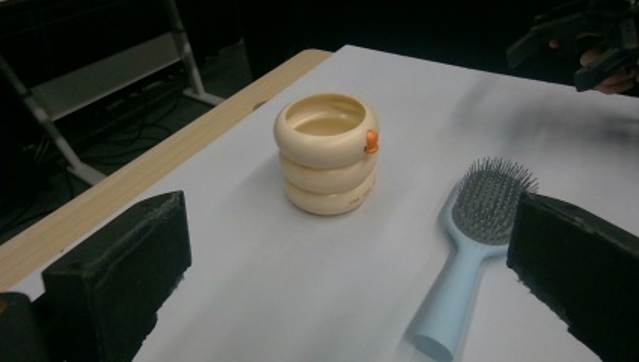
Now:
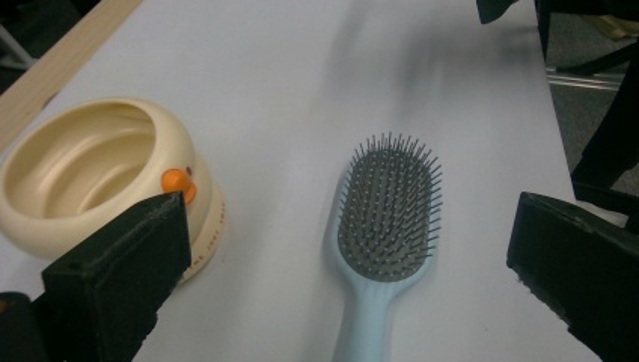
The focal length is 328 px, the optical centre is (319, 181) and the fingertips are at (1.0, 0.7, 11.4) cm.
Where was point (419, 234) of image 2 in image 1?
[513, 222]
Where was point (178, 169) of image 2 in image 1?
[374, 133]
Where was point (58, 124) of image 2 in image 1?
[307, 100]
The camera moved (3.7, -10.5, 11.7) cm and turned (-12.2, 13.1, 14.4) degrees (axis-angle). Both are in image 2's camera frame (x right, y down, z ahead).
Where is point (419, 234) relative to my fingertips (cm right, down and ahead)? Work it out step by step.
In image 1: (513, 222)
Lens distortion: small
Corrected for the turn = (513, 222) rotated by (12.2, -13.1, -14.4) degrees = (420, 115)
Parallax in y = 115 - 234 = -119 px
Pixels from centre = 115 - 181 = -66 px
Depth = (focal length · move down - pixels from centre · move ahead) / parallax = (328 · (-10.5) - (-66) · 11.7) / (-119) = (-3444 - (-772.2)) / (-119) = -2671.8 / (-119) = 22.5 cm
Right of the camera = (x - centre x) · depth / focal length = (419 - 319) · 22.5 / 328 = 6.9 cm
Down from the camera = (y - centre y) · depth / focal length = (234 - 181) · 22.5 / 328 = 3.6 cm
From the fingertips = (right, down, depth) - fingertips = (6.9, 3.6, 22.5) - (1.0, 0.7, 11.4) = (5.9, 2.9, 11.1) cm
Between the fingers? no
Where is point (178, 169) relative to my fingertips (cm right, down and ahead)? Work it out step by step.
In image 1: (374, 133)
Lens distortion: small
Corrected for the turn = (374, 133) rotated by (12.2, -13.1, -14.4) degrees = (277, 56)
Parallax in y = 56 - 169 = -113 px
Pixels from centre = 56 - 181 = -125 px
Depth = (focal length · move down - pixels from centre · move ahead) / parallax = (328 · (-10.5) - (-125) · 11.7) / (-113) = (-3444 - (-1462.5)) / (-113) = -1981.5 / (-113) = 17.5 cm
Right of the camera = (x - centre x) · depth / focal length = (178 - 319) · 17.5 / 328 = -7.5 cm
Down from the camera = (y - centre y) · depth / focal length = (169 - 181) · 17.5 / 328 = -0.6 cm
From the fingertips = (right, down, depth) - fingertips = (-7.5, -0.6, 17.5) - (1.0, 0.7, 11.4) = (-8.5, -1.3, 6.1) cm
Between the fingers? no
